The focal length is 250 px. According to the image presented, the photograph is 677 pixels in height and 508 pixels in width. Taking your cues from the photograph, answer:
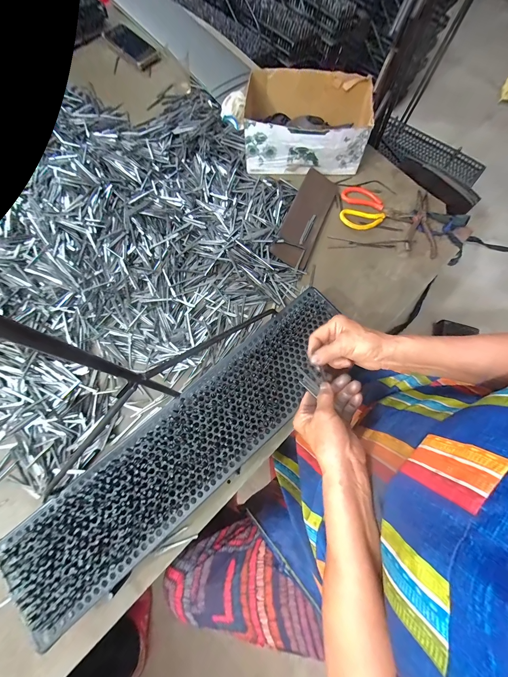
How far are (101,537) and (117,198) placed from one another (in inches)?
25.90

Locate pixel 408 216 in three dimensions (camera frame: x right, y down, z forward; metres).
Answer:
(0.358, -0.284, 0.587)

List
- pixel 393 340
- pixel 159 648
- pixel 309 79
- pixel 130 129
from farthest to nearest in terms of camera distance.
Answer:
pixel 159 648 → pixel 130 129 → pixel 309 79 → pixel 393 340

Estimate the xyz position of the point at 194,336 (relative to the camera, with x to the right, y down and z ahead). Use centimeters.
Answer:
(-11.5, -0.4, 48.5)

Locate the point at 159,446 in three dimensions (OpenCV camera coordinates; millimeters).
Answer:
(-141, 161, 376)

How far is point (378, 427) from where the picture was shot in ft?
1.170

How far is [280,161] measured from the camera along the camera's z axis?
61.2 cm

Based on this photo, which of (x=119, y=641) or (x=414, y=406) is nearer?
(x=414, y=406)

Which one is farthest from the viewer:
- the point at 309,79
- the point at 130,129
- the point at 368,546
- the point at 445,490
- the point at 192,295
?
the point at 130,129

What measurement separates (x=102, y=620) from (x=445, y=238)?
932 mm

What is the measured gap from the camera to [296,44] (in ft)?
2.948

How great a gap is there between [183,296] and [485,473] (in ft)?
1.641

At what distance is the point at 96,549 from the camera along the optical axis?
1.085 feet

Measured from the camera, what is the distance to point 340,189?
0.619m

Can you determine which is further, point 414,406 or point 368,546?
point 414,406

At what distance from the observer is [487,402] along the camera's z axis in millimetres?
248

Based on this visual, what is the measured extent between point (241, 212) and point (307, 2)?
1070 millimetres

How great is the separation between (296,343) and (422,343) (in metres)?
0.179

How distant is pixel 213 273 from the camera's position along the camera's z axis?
551mm

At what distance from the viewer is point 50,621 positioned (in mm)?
305

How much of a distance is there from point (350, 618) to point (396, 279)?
0.546 metres

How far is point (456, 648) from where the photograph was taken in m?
0.158

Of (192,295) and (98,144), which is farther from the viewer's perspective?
(98,144)
